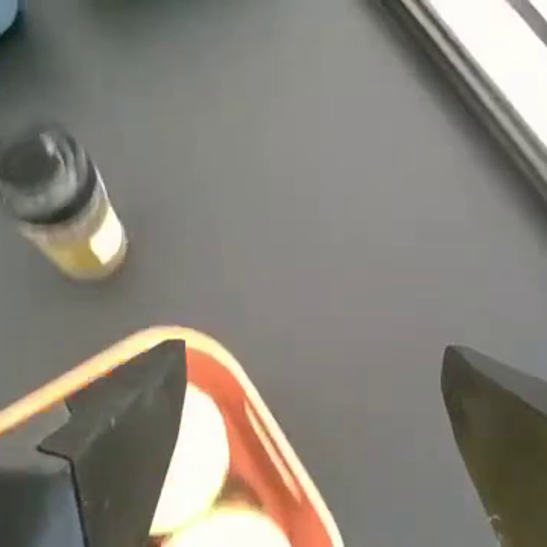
**distance camera the dark-lidded jar at column 46, row 181
Answer in centimetres. No need to be exact. Tell me briefly.**
About 20cm from the camera.

**The dark-lidded jar at column 46, row 181 width, in centimetres? No need to be exact. Tell me briefly.**
Just about 4cm.

